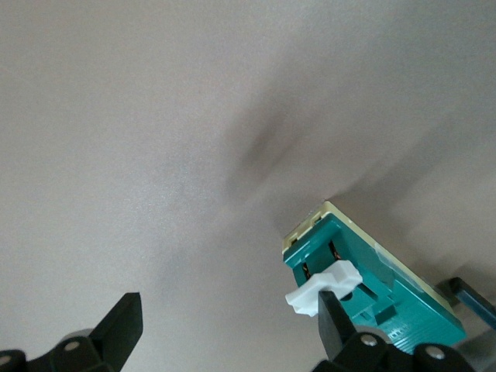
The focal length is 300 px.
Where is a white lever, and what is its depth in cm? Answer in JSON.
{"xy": [318, 287], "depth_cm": 15.0}
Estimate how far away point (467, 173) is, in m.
0.176
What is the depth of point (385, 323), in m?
0.182
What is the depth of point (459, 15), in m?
0.147
